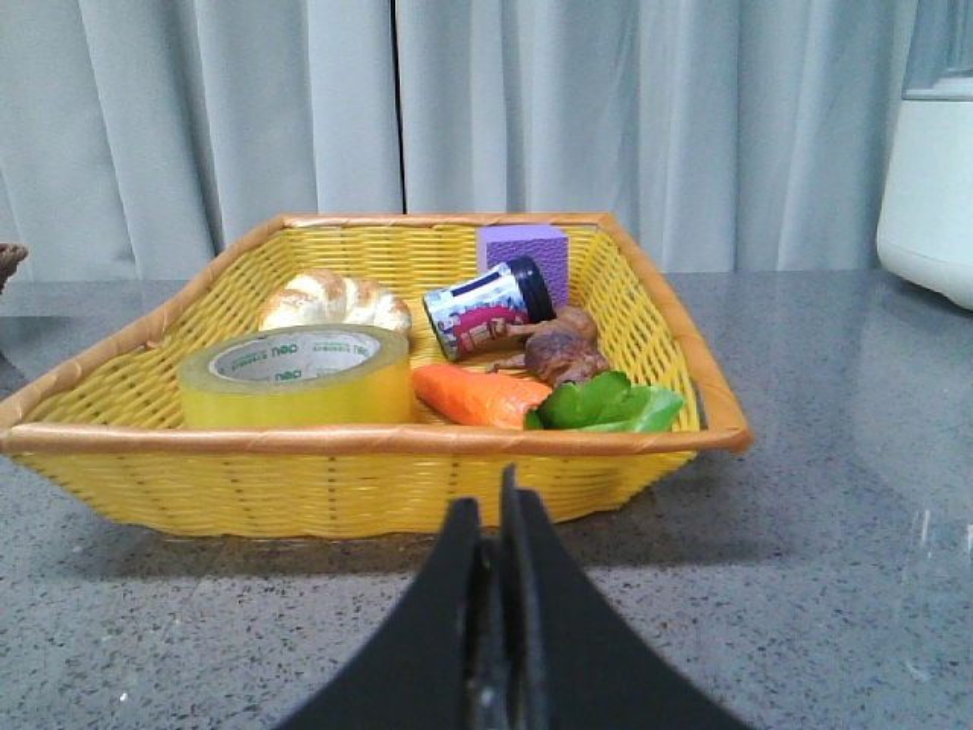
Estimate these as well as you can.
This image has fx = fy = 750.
- Looking from the camera, where would a wedge on the croissant stop it from drifting sideways into the carrot, right or left?
[A] left
[B] right
- [B] right
- If this photo were rotated 90 degrees counterclockwise, would the carrot be below or above the croissant?
[A] above
[B] below
- [A] above
